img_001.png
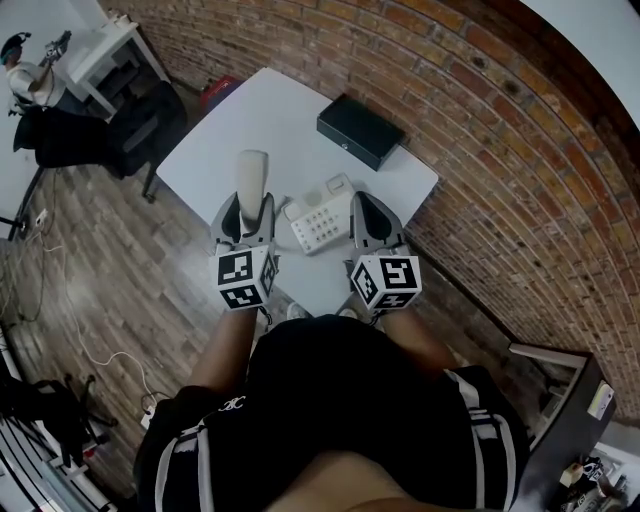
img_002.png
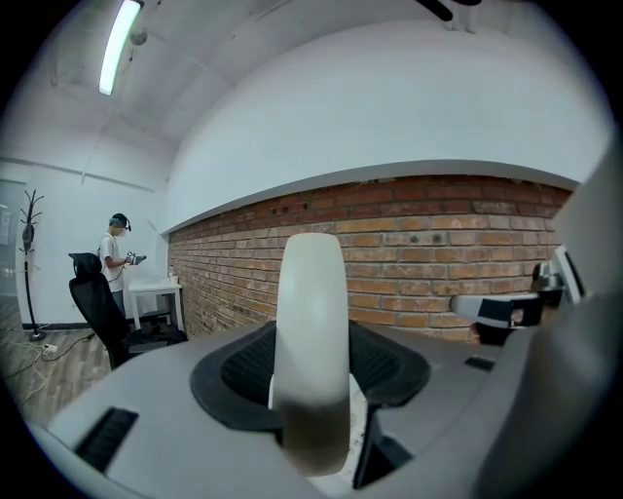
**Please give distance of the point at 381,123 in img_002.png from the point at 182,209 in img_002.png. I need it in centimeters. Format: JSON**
{"answer_cm": 171.6}

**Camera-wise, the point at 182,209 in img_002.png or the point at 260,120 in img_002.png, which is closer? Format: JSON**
{"answer": "point at 260,120 in img_002.png"}

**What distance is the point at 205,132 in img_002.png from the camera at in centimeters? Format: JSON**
{"answer_cm": 117.3}

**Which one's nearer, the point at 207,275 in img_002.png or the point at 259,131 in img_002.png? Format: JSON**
{"answer": "point at 259,131 in img_002.png"}

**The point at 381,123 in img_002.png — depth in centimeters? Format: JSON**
{"answer_cm": 40.3}

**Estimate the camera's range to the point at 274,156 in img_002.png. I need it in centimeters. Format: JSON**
{"answer_cm": 61.3}

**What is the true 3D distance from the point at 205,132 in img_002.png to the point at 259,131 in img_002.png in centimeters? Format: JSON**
{"answer_cm": 119.2}

